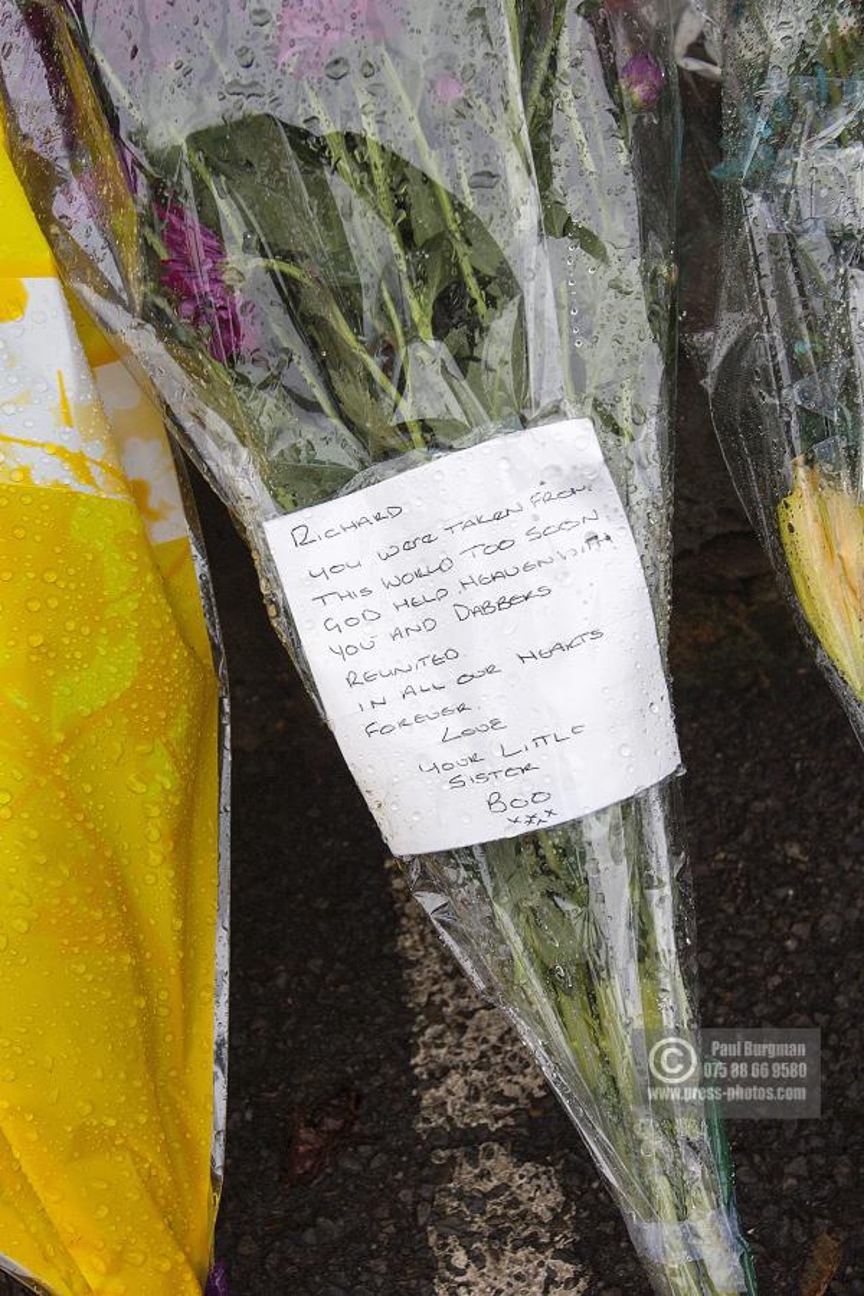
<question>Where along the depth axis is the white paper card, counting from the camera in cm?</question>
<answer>48.3</answer>
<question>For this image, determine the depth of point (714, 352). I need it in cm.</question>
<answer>55.0</answer>
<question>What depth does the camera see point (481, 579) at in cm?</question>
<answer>48.1</answer>
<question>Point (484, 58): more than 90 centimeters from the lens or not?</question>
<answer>no</answer>
